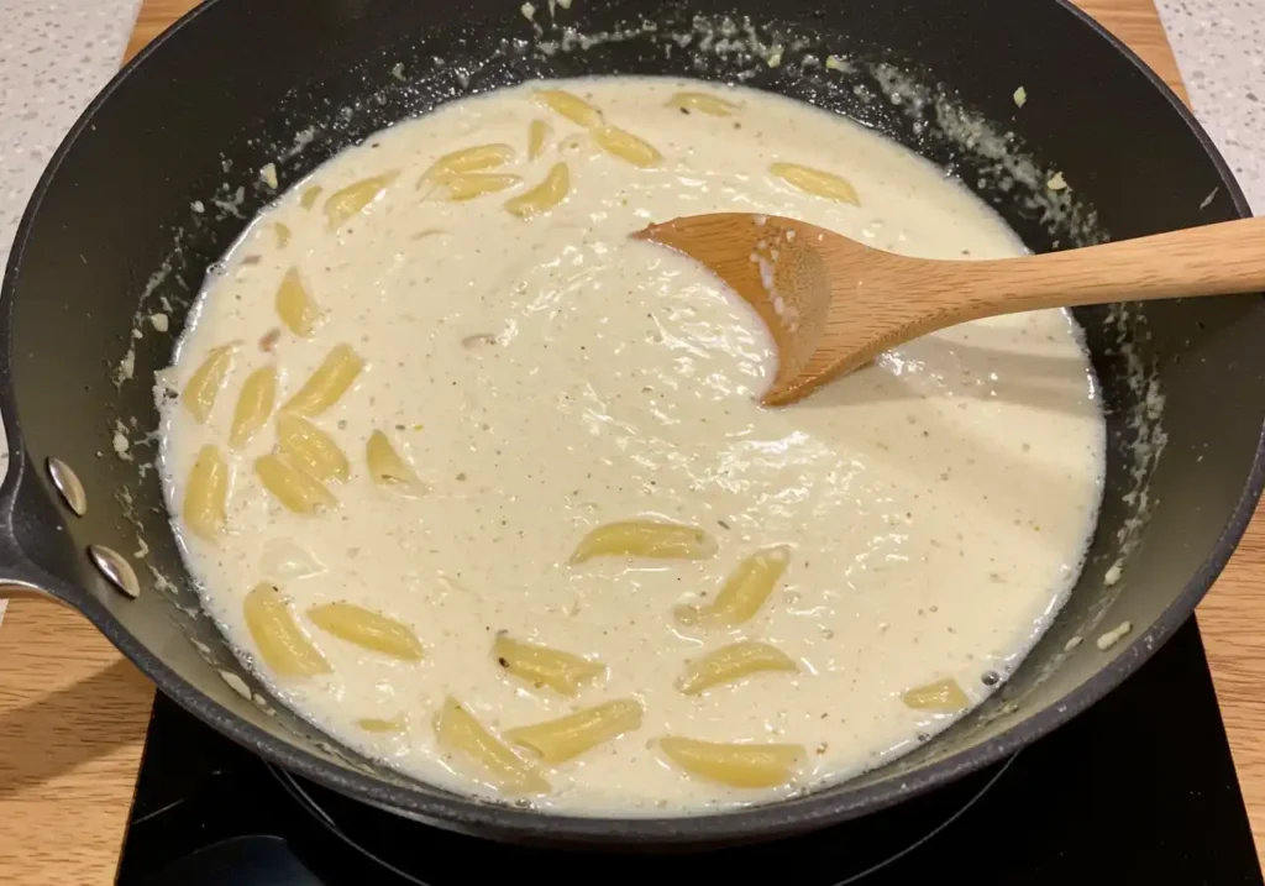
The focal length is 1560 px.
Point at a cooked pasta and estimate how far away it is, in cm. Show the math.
Position in the image: (734, 761)
Edge pixels: (664, 751), (793, 767)
Apparent size = sqrt((793 - 664)**2 + (767 - 751)**2) = 130 px
True size ~ 3.2 cm
Depth = focal length * true size / apparent size = 1560 * 3.2 / 130 = 38.4 cm
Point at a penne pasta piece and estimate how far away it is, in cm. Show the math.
Position in the image: (645, 541)
Edge pixels: (579, 541), (715, 540)
Apparent size = sqrt((715 - 579)**2 + (541 - 540)**2) = 136 px
True size ~ 3.7 cm
Depth = focal length * true size / apparent size = 1560 * 3.7 / 136 = 42.4 cm
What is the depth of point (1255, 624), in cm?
41.1
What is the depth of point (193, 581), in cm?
42.4
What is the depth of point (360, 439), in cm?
44.8
